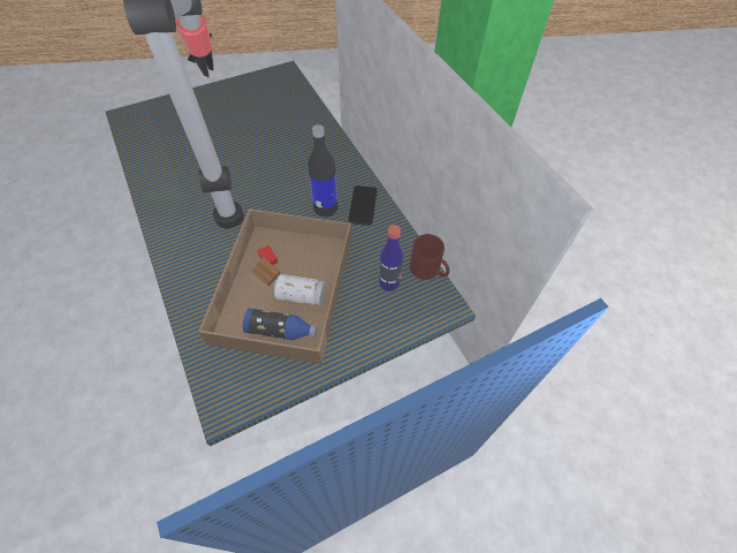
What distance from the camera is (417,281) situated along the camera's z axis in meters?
1.29

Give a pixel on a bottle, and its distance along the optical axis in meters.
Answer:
(390, 260), 1.155 meters

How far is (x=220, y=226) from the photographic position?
138.1 cm

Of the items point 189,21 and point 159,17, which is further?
point 189,21

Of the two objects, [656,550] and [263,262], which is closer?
[263,262]

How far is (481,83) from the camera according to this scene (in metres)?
2.36

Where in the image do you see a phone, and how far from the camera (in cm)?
(363,205), 143.3 cm

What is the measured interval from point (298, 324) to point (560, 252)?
2.202 ft

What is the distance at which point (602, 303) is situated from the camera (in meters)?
0.79

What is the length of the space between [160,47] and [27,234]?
189.3cm

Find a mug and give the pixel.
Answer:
(427, 249)

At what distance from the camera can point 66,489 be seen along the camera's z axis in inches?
65.09

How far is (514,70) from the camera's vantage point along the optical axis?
7.862ft

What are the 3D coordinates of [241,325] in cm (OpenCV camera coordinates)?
(-33.3, 12.8, 120.7)

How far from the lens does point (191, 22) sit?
1.15 metres

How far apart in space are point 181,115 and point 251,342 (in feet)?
1.80

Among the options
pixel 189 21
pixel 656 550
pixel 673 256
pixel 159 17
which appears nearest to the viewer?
pixel 159 17

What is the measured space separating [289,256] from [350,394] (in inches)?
30.13

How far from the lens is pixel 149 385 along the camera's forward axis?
1.87 m

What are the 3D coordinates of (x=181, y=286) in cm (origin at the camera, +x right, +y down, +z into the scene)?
(-51.7, 2.7, 127.4)
